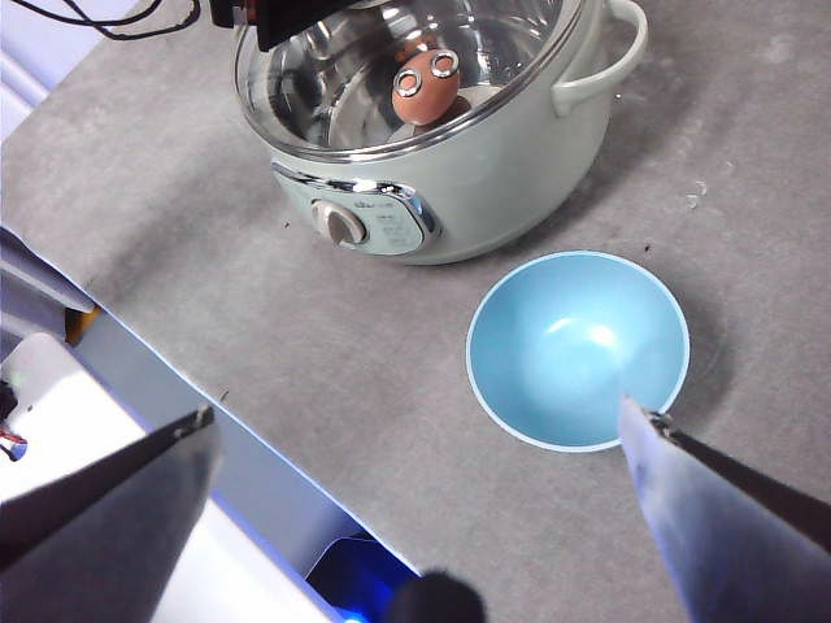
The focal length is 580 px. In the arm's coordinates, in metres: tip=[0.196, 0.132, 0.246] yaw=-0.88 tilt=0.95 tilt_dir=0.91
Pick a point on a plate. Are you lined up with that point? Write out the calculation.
Plate: at (578, 343)
Going straight down, the gripper lands at: (542, 568)
Gap right in the image ≈ 0.038 m
Gap up in the image ≈ 0.127 m
Image right, in the arm's axes = (cos(yaw), sin(yaw)) = (cos(-0.88), sin(-0.88)) = (0.637, -0.771)
Image up, in the arm's axes = (-sin(yaw), cos(yaw)) = (0.771, 0.637)
Move = gap right × image right + gap up × image up = 0.038 × (0.637, -0.771) + 0.127 × (0.771, 0.637) = (0.122, 0.052) m
Target = tip + move = (0.196, 0.132) + (0.122, 0.052) = (0.318, 0.184) m
Length of the move = √(0.122² + 0.052²) = 0.133 m
Lined up (within 0.02 m)? 0.133 ≥ 0.02, so no
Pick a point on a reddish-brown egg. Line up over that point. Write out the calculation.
Reddish-brown egg: at (425, 95)
Going straight down, the gripper lands at: (542, 568)
Gap right in the image ≈ -0.043 m
Gap up in the image ≈ 0.299 m
Image right, in the arm's axes = (cos(yaw), sin(yaw)) = (cos(-0.88), sin(-0.88)) = (0.637, -0.771)
Image up, in the arm's axes = (-sin(yaw), cos(yaw)) = (0.771, 0.637)
Move = gap right × image right + gap up × image up = -0.043 × (0.637, -0.771) + 0.299 × (0.771, 0.637) = (0.203, 0.224) m
Target = tip + move = (0.196, 0.132) + (0.203, 0.224) = (0.399, 0.356) m
Length of the move = √(0.203² + 0.224²) = 0.302 m
Lined up already (within 0.02 m)? 0.302 ≥ 0.02, so no
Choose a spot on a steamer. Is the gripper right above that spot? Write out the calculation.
Steamer: at (442, 170)
Going straight down, the gripper lands at: (542, 568)
Gap right in the image ≈ -0.024 m
Gap up in the image ≈ 0.194 m
Image right, in the arm's axes = (cos(yaw), sin(yaw)) = (cos(-0.88), sin(-0.88)) = (0.637, -0.771)
Image up, in the arm's axes = (-sin(yaw), cos(yaw)) = (0.771, 0.637)
Move = gap right × image right + gap up × image up = -0.024 × (0.637, -0.771) + 0.194 × (0.771, 0.637) = (0.134, 0.142) m
Target = tip + move = (0.196, 0.132) + (0.134, 0.142) = (0.330, 0.274) m
Length of the move = √(0.134² + 0.142²) = 0.195 m
Lined up (within 0.02 m)? 0.195 ≥ 0.02, so no
